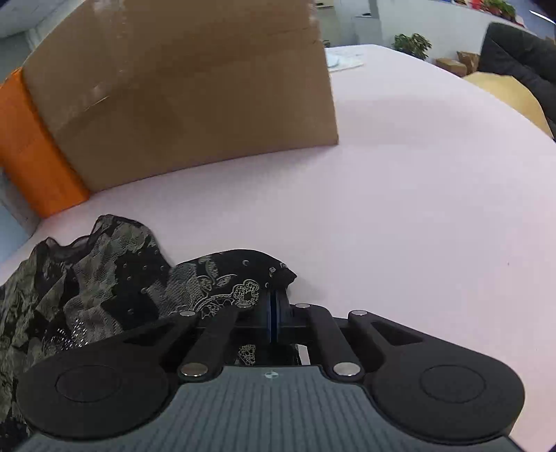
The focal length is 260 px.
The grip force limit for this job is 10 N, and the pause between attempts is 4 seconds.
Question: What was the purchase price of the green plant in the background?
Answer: The price of the plant cannot be determined from the photo.

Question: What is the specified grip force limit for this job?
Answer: The limit is 10 N.

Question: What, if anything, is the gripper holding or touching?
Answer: The gripper appears to be touching a dark cloth with a light pattern.

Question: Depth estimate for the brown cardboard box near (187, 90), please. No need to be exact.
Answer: 23 centimetres, roughly.

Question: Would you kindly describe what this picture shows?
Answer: The picture shows a black gripper at a dark patterned cloth on a white table, with a brown cardboard box behind it.

